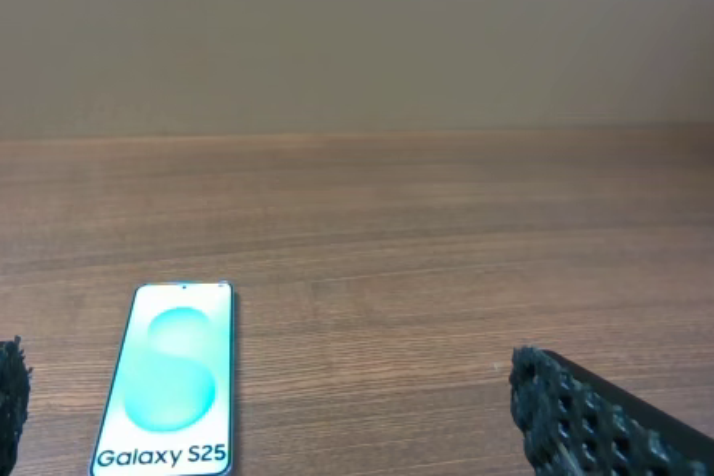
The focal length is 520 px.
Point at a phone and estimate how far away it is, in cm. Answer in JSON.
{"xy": [167, 420], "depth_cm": 27.8}
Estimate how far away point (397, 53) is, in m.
0.60
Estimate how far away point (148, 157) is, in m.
0.57
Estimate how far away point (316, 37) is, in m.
0.58
